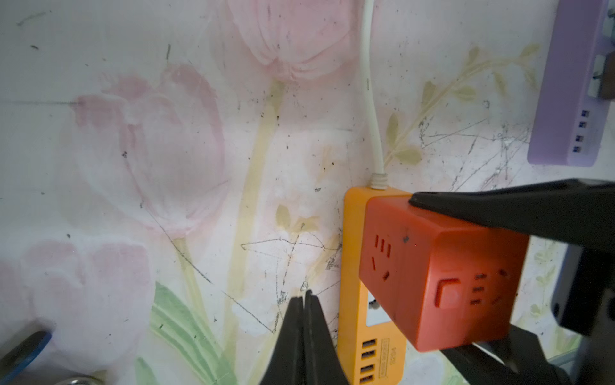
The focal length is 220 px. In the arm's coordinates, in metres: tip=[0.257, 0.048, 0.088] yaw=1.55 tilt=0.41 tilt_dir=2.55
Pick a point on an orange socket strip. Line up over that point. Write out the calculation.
Orange socket strip: pixel (355, 266)
Spot straight below the gripper: (280, 242)
Gap right in the image ≈ 0.056 m
Gap up in the image ≈ -0.017 m
Image right, in the arm's axes = (cos(yaw), sin(yaw)) = (cos(1.55), sin(1.55)) = (0.021, 1.000)
Image up, in the arm's axes = (-sin(yaw), cos(yaw)) = (-1.000, 0.021)
Move = gap right × image right + gap up × image up = 0.056 × (0.021, 1.000) + (-0.017) × (-1.000, 0.021) = (0.018, 0.056) m
Target = tip + move = (0.257, 0.048) + (0.018, 0.056) = (0.275, 0.104) m
Distance to move = √(0.018² + 0.056²) = 0.059 m
Lined up already (within 0.02 m)? 0.059 ≥ 0.02, so no
